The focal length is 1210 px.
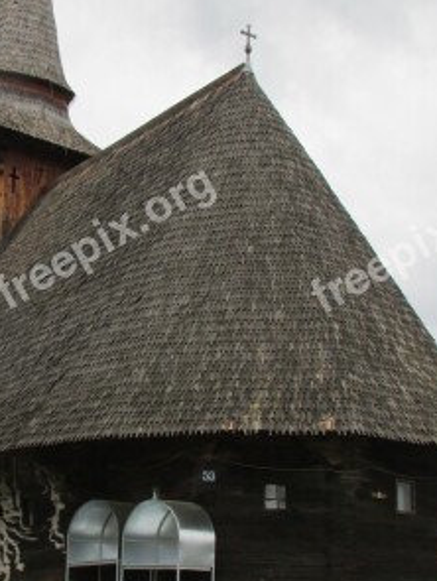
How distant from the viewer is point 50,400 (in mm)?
14505

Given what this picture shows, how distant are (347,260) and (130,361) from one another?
3.28m

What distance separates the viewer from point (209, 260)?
15.4 meters

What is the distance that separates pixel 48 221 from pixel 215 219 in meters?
6.74

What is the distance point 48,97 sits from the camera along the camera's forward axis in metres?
26.3

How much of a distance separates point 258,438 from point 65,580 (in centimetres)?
306

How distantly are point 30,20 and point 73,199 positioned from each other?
7.36 m

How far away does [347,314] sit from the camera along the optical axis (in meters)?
14.8

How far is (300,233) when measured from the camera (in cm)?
1557

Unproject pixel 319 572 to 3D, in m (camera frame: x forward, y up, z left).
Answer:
(13.83, -3.20, -1.15)

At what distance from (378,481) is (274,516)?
4.54ft

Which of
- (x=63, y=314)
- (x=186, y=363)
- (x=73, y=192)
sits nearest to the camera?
(x=186, y=363)

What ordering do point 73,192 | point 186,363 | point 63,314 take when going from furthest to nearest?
point 73,192 → point 63,314 → point 186,363

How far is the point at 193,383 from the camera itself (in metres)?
13.7

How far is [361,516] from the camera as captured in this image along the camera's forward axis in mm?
14184

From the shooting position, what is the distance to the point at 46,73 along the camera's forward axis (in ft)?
86.4

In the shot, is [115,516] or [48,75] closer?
[115,516]

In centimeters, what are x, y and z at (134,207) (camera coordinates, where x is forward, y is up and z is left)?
(1804, 123, 125)

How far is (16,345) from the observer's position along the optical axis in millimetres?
17344

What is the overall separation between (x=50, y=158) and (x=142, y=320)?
11.1m

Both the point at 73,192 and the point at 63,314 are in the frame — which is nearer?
the point at 63,314

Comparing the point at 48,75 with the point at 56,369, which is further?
the point at 48,75

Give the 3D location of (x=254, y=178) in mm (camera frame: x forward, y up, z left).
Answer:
(16494, 1521, -491)
